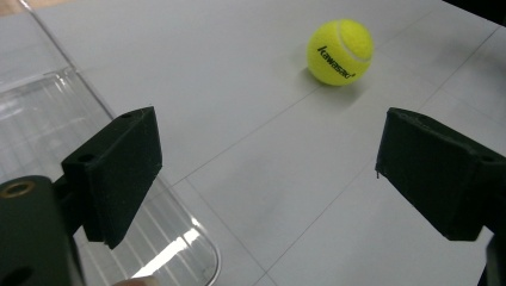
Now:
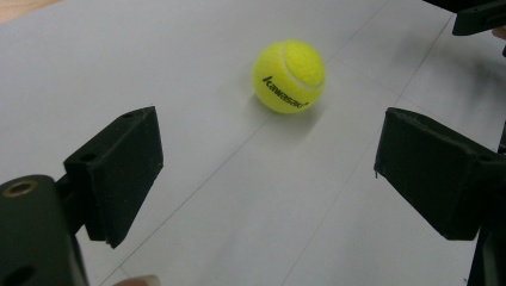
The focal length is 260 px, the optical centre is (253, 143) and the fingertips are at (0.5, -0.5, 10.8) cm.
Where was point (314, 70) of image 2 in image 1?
[364, 44]
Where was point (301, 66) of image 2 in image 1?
[353, 38]
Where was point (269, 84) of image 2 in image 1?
[323, 52]
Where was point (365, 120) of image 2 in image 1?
[404, 103]
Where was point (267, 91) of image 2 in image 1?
[320, 60]
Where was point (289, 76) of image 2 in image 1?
[342, 46]
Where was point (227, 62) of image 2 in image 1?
[282, 41]
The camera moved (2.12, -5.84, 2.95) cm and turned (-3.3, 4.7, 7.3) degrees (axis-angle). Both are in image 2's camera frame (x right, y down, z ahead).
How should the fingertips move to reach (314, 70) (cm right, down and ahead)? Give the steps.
In image 1: (364, 44)
Lens distortion: small
Without the rotation = (364, 44) rotated by (3.3, -4.7, -7.3) degrees = (328, 18)
Parallax in y = 18 − 70 = -52 px
Pixels from centre = 18 − 143 = -125 px
Depth = (focal length × move down − pixels from centre × move ahead) / parallax = (260 × (-5.84) − (-125) × 2.95) / (-52) = (-1518.4 − (-368.75)) / (-52) = -1149.65 / (-52) = 22.1 cm
Right of the camera = (x − centre x) × depth / focal length = (314 − 253) × 22.1 / 260 = 5.2 cm
Down from the camera = (y − centre y) × depth / focal length = (70 − 143) × 22.1 / 260 = -6.2 cm
Offset = (right, down, depth) − fingertips = (5.2, -6.2, 22.1) − (0.5, -0.5, 10.8) = (4.7, -5.7, 11.3) cm
Between the fingers? no
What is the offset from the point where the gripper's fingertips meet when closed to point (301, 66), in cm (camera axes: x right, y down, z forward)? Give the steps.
In image 1: (353, 38)
Lens distortion: small
Without the rotation = (353, 38) rotated by (3.3, -4.7, -7.3) degrees = (317, 13)
Parallax in y = 13 − 66 = -53 px
Pixels from centre = 13 − 143 = -130 px
Depth = (focal length × move down − pixels from centre × move ahead) / parallax = (260 × (-5.84) − (-130) × 2.95) / (-53) = (-1518.4 − (-383.5)) / (-53) = -1134.9 / (-53) = 21.4 cm
Right of the camera = (x − centre x) × depth / focal length = (301 − 253) × 21.4 / 260 = 4.0 cm
Down from the camera = (y − centre y) × depth / focal length = (66 − 143) × 21.4 / 260 = -6.3 cm
Offset = (right, down, depth) − fingertips = (4.0, -6.3, 21.4) − (0.5, -0.5, 10.8) = (3.5, -5.8, 10.6) cm
Between the fingers? no
